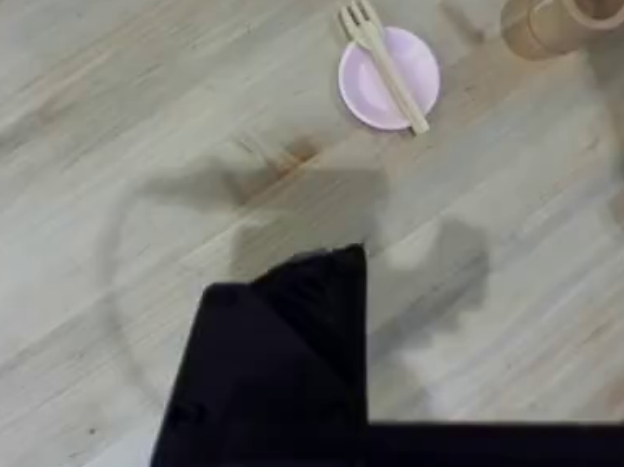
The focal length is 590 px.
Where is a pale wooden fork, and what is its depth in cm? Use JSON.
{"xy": [362, 23], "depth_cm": 45.1}
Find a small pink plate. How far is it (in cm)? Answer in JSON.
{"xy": [365, 94], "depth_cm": 45.5}
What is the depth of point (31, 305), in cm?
41.8
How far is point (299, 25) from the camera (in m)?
0.45
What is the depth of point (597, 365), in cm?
48.9
